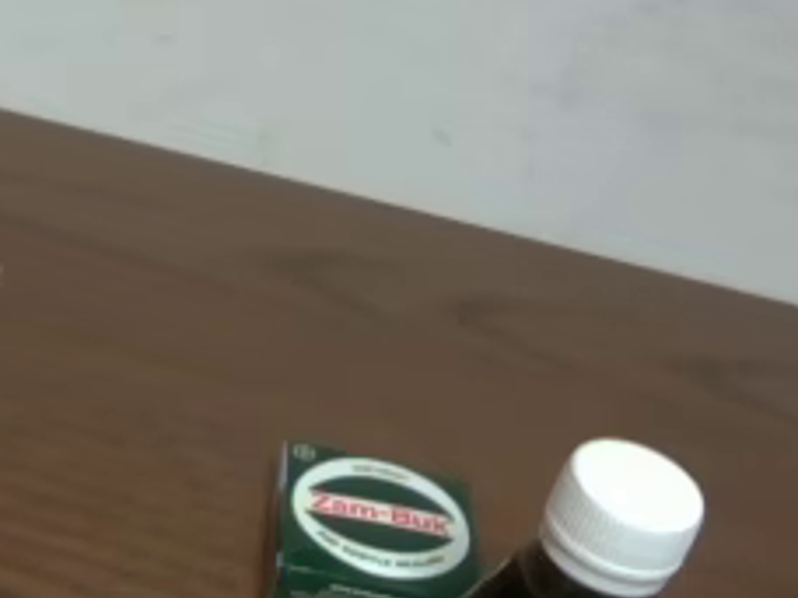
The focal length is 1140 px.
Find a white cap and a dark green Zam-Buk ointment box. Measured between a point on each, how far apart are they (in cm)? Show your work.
White cap: pixel (621, 529), depth ≈ 23.1 cm
Dark green Zam-Buk ointment box: pixel (379, 564), depth ≈ 33.1 cm
Difference in the image plane ≈ 4.5 cm
Depth difference = 33.1 - 23.1 = 10.0 cm
Distance = √(difference in the image plane² + depth difference²) = √(4.5² + 10.0²) = 11.0 cm
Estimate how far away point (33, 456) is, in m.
0.385
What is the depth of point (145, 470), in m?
0.390
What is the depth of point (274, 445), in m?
0.415
